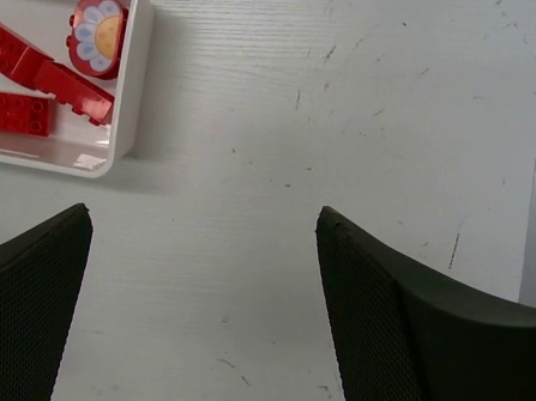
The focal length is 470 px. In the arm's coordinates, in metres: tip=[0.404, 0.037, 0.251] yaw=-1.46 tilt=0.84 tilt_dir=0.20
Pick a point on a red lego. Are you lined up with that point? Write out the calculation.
Red lego: at (1, 111)
Going straight down, the gripper lands at: (246, 169)
Error right in the picture: about -0.197 m
Error up in the picture: about 0.046 m
Picture right, in the arm's axes = (cos(yaw), sin(yaw)) = (cos(-1.46), sin(-1.46)) = (0.111, -0.994)
Picture up, in the arm's axes = (-sin(yaw), cos(yaw)) = (0.994, 0.111)
Move = error right * picture right + error up * picture up = -0.197 * (0.111, -0.994) + 0.046 * (0.994, 0.111) = (0.024, 0.201) m
Target = tip + move = (0.404, 0.037) + (0.024, 0.201) = (0.428, 0.238) m
Distance to move = sqrt(0.024^2 + 0.201^2) = 0.202 m
Lined up (within 0.02 m)? 0.202 >= 0.02, so no
